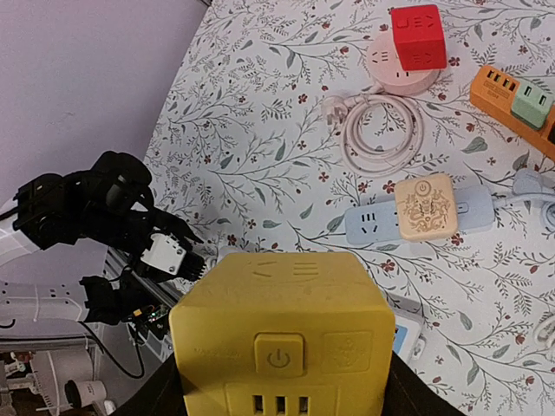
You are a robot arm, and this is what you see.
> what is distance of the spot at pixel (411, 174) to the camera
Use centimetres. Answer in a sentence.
Looking through the camera, the spot at pixel (411, 174) is about 33.5 centimetres away.
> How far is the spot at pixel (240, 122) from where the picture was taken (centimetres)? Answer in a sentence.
The spot at pixel (240, 122) sits 50.1 centimetres from the camera.
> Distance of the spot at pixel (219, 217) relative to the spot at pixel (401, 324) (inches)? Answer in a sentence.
A straight line from the spot at pixel (401, 324) to the spot at pixel (219, 217) would be 12.9 inches long.
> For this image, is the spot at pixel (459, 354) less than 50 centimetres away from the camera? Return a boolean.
true
